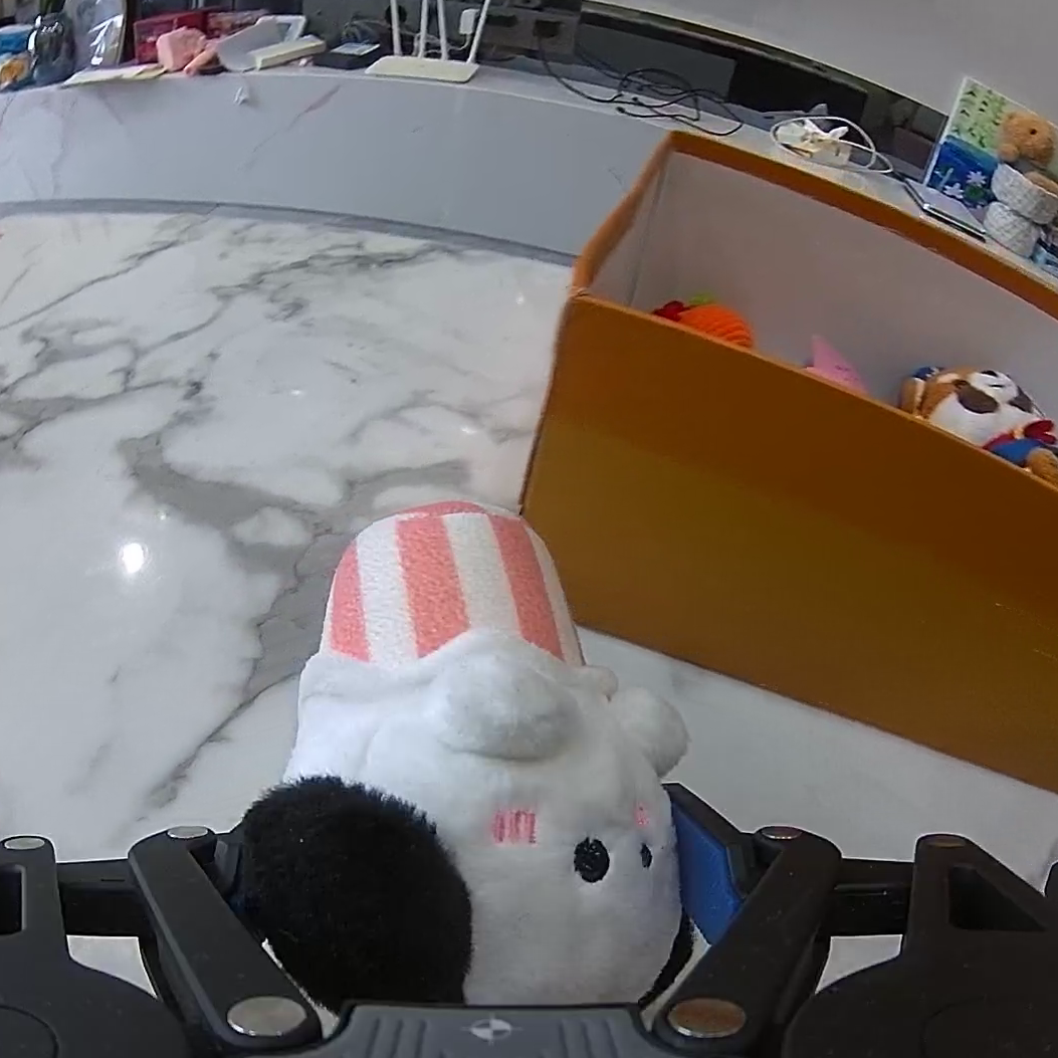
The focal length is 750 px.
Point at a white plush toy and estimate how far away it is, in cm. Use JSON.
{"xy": [465, 830], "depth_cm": 10.2}
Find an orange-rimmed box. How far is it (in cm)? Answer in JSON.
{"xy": [733, 512], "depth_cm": 19.4}
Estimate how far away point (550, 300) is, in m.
0.391
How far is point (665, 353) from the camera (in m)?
0.166
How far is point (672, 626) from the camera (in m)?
0.235
